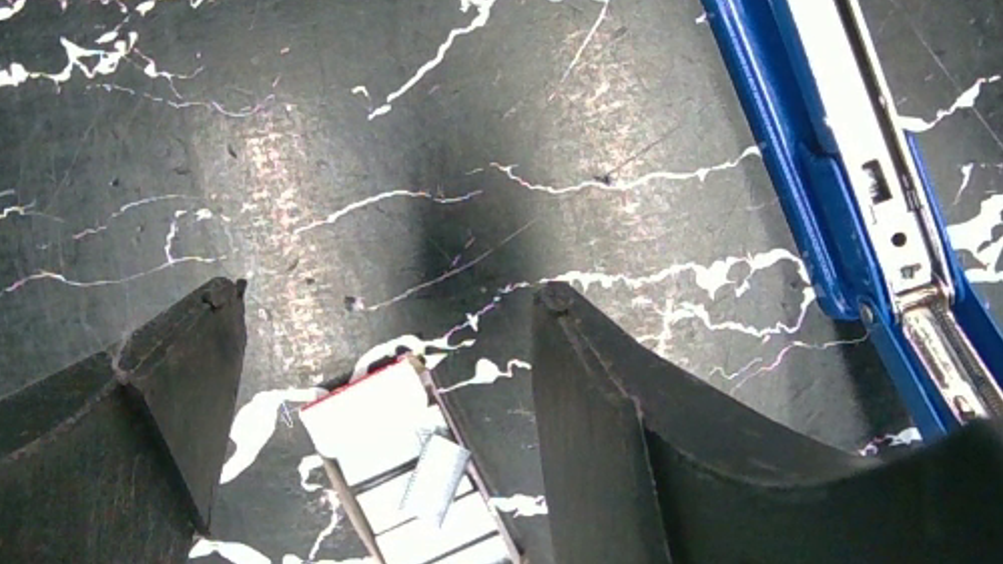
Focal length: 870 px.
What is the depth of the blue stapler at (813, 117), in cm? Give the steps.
Real size ≈ 3.4 cm
Endpoints: (759, 141), (885, 87)
Apparent size = √((885 − 759)² + (141 − 87)²) = 137 px
Distance = focal length × real size ÷ apparent size = 870 × 3.4 ÷ 137 = 21.6 cm
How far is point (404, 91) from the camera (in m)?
0.248
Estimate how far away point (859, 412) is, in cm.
24.3
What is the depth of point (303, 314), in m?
0.253
